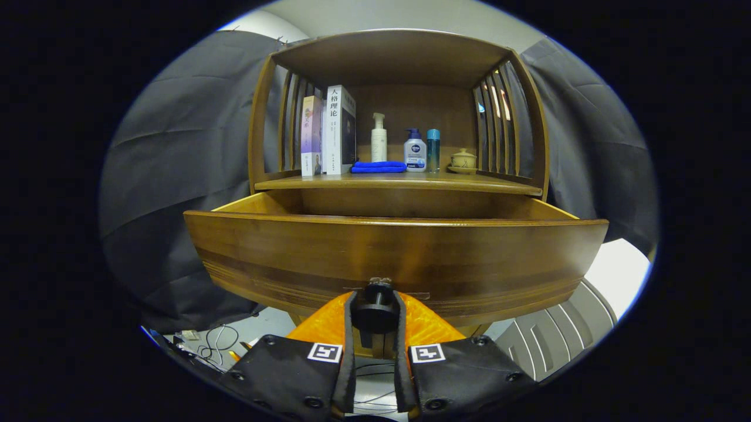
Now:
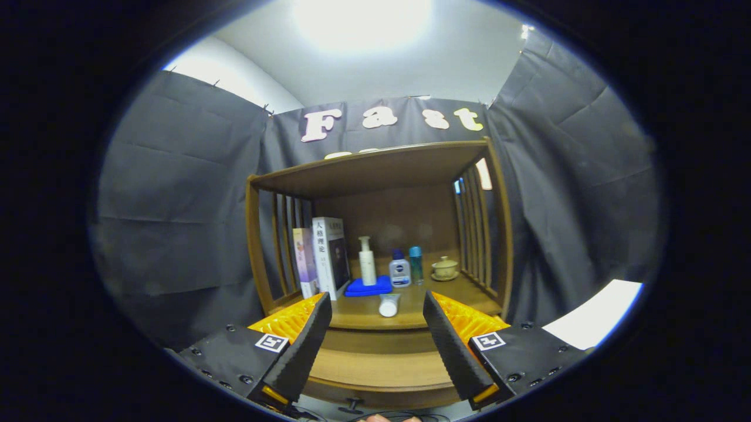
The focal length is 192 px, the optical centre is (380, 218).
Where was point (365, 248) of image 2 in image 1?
[378, 126]
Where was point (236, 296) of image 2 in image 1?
[224, 204]
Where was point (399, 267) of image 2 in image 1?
[415, 147]
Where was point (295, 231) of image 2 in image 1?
[307, 99]
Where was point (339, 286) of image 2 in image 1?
[345, 163]
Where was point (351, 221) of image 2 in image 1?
[364, 108]
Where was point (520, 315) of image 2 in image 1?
hidden
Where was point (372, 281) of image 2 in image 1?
[383, 159]
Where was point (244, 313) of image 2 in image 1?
hidden
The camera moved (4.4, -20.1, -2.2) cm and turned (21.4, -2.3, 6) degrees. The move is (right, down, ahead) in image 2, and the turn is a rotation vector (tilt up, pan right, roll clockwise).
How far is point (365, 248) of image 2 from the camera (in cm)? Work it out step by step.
Match in image 1: (378, 126)
Lens distortion: too large to triangulate
Depth ~ 58.2 cm
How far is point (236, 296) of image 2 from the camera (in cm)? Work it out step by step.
Match in image 1: (224, 204)
Lens distortion: too large to triangulate
Depth ~ 70.1 cm
